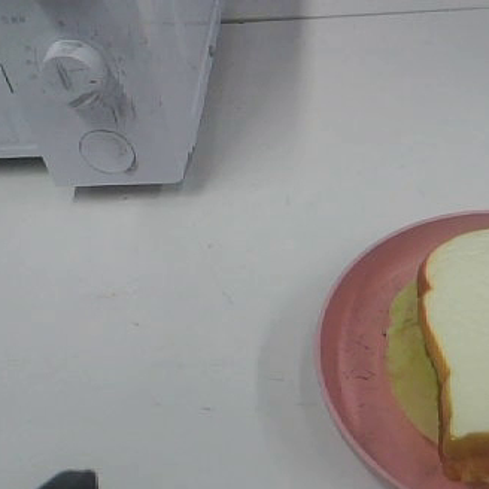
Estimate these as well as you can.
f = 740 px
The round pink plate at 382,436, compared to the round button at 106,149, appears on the right side in the image.
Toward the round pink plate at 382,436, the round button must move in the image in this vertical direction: down.
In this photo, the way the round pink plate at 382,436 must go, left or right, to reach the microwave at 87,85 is left.
